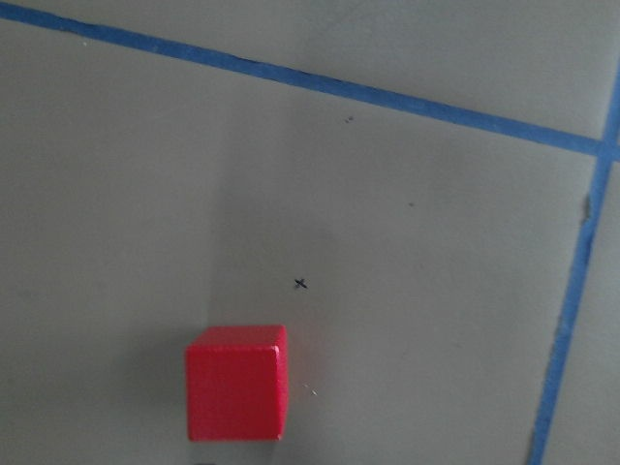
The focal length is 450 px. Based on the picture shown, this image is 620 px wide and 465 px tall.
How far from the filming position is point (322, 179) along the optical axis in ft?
0.924

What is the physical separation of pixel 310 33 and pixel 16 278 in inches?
9.58

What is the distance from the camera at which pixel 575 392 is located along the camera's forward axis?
0.279m

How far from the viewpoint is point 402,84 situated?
0.279m

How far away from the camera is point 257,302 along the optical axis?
284 millimetres

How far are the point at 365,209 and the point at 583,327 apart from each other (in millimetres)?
154

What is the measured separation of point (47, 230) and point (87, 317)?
6.1cm

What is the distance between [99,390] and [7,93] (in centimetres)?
19.9

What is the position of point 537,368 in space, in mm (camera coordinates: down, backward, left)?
(86, -280, -141)

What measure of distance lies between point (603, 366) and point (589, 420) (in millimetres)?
35

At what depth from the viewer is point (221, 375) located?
0.237 metres

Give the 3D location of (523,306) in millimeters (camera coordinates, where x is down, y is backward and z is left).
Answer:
(47, -279, -132)

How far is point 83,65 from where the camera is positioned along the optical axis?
0.932 feet

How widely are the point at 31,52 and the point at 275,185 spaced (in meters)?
0.178

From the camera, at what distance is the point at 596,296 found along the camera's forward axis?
0.912ft

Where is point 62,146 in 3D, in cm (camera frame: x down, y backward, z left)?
(-5.4, -28.5, 15.8)

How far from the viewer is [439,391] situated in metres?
0.281

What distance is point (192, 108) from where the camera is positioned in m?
0.283
